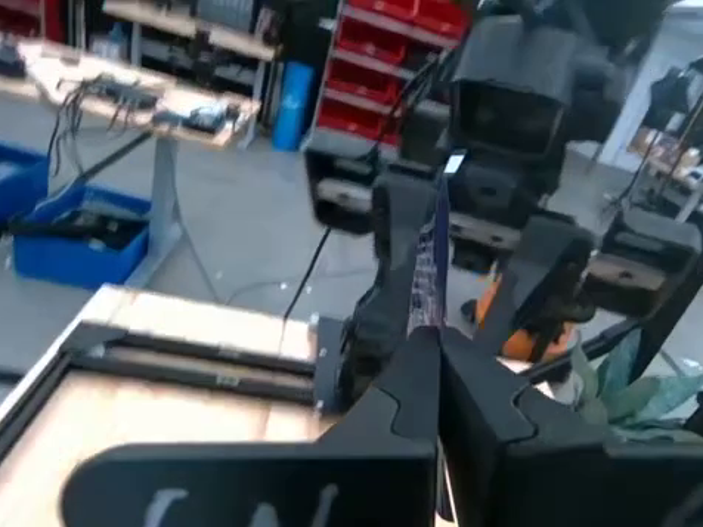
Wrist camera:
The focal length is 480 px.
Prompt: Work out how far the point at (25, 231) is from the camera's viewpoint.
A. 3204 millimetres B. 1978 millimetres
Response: B. 1978 millimetres

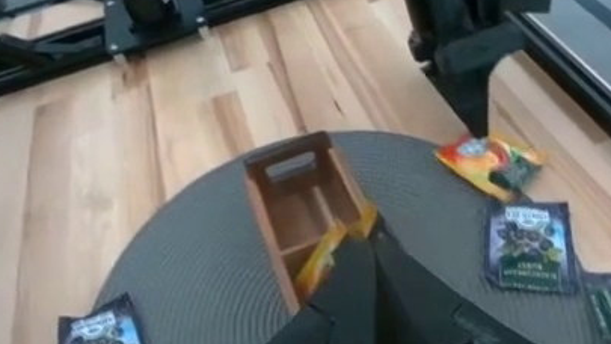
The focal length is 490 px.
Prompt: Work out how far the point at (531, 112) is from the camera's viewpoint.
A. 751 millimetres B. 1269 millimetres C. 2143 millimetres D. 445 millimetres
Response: D. 445 millimetres

